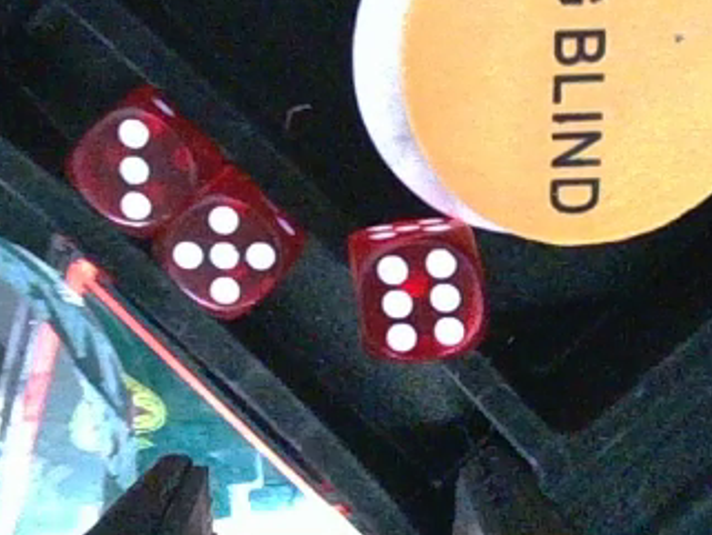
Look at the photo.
depth of the spot at column 542, row 334 relative to the spot at column 482, row 487, how much more
A: 0.7 centimetres
B: 2.8 centimetres
C: 1.4 centimetres
D: 5.5 centimetres
=> D
Am I right that the spot at column 624, row 467 is closer to the camera than the spot at column 593, row 427, or not?
A: Yes
B: No
=> B
Which has the larger depth value, the spot at column 619, row 287 or the spot at column 131, row 138?
A: the spot at column 131, row 138
B: the spot at column 619, row 287
=> B
How far away from the viewer does the spot at column 702, row 320 sit?
A: 12.0 centimetres
B: 7.0 centimetres
=> A
